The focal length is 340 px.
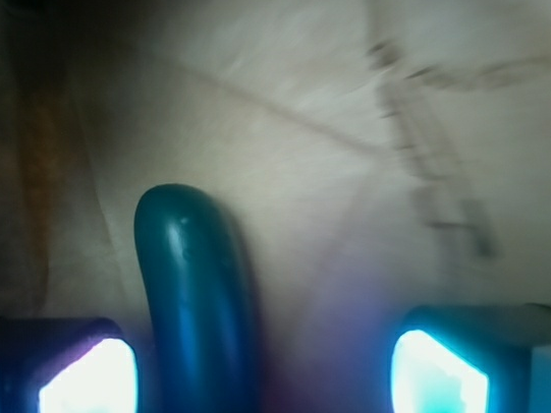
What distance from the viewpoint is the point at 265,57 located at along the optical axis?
0.097 m

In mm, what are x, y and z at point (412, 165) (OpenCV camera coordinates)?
(35, -10, 87)

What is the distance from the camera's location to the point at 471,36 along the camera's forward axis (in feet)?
0.272

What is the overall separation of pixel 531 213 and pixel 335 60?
0.061m

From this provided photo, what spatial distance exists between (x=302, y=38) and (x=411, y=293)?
7.4cm

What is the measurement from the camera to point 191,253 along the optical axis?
0.279 feet

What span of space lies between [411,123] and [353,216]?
27 millimetres

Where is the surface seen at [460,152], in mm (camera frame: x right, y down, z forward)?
(45, -13, 84)

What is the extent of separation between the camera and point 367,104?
0.090m

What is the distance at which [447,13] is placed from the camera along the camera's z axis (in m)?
0.084

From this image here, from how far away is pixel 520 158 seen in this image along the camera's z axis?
8.0 centimetres

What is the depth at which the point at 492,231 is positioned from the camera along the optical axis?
0.082 metres

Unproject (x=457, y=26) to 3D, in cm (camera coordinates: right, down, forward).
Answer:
(4.5, -4.5, 8.4)

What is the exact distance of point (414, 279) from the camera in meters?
0.087

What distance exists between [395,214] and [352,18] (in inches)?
2.08

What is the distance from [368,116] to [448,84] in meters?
0.020

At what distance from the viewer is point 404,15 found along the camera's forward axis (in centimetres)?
8.7

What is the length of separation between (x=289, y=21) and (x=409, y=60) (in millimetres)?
34
